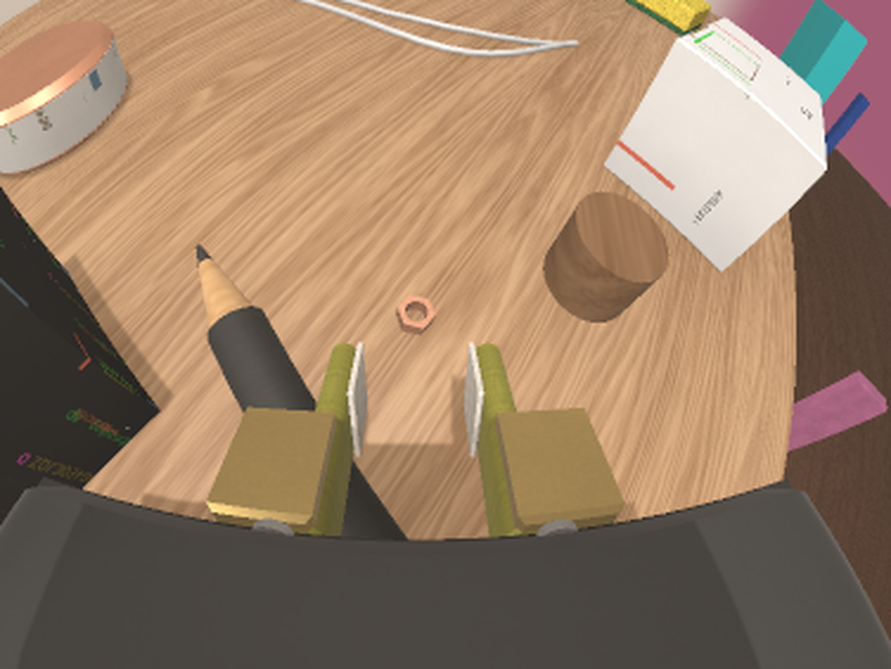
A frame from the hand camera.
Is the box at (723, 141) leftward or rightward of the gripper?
right

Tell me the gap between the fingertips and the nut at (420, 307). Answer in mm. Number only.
31

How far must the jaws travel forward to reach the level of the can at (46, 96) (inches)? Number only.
2.1

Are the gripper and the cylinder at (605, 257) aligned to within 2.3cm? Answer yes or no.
No

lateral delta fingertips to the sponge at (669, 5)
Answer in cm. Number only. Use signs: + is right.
24.2

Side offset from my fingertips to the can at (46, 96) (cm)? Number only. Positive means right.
-14.5

